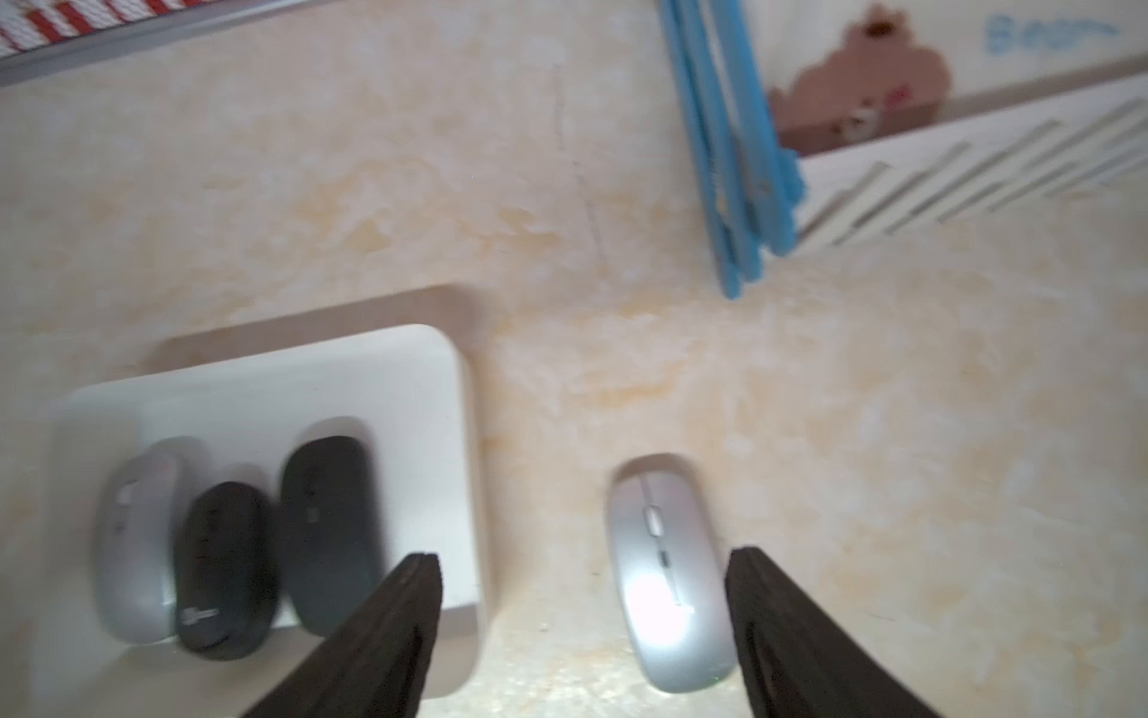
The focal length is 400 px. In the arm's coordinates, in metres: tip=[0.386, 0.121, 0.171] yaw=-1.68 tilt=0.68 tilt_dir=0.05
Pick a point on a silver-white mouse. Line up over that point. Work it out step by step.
Silver-white mouse: pixel (149, 492)
Spot straight below the gripper: (606, 499)
Error right in the picture ~ -0.299 m
Error up in the picture ~ -0.003 m
Picture right, in the arm's axes = (cos(yaw), sin(yaw)) = (cos(-1.68), sin(-1.68)) = (-0.109, -0.994)
Picture up, in the arm's axes = (-sin(yaw), cos(yaw)) = (0.994, -0.109)
Move = error right * picture right + error up * picture up = -0.299 * (-0.109, -0.994) + (-0.003) * (0.994, -0.109) = (0.030, 0.298) m
Goal = tip + move = (0.386, 0.121) + (0.030, 0.298) = (0.416, 0.419) m
Distance to move = sqrt(0.030**2 + 0.298**2) = 0.300 m
Lined up to begin with (within 0.02 m)? 0.300 >= 0.02, so no
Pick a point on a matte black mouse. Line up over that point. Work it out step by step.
Matte black mouse: pixel (225, 562)
Spot straight below the gripper: (606, 499)
Error right in the picture ~ -0.230 m
Error up in the picture ~ -0.037 m
Picture right, in the arm's axes = (cos(yaw), sin(yaw)) = (cos(-1.68), sin(-1.68)) = (-0.109, -0.994)
Picture up, in the arm's axes = (-sin(yaw), cos(yaw)) = (0.994, -0.109)
Move = error right * picture right + error up * picture up = -0.230 * (-0.109, -0.994) + (-0.037) * (0.994, -0.109) = (-0.012, 0.233) m
Goal = tip + move = (0.386, 0.121) + (-0.012, 0.233) = (0.374, 0.354) m
Distance to move = sqrt((-0.012)**2 + 0.233**2) = 0.233 m
Lined up to begin with (within 0.02 m)? 0.233 >= 0.02, so no
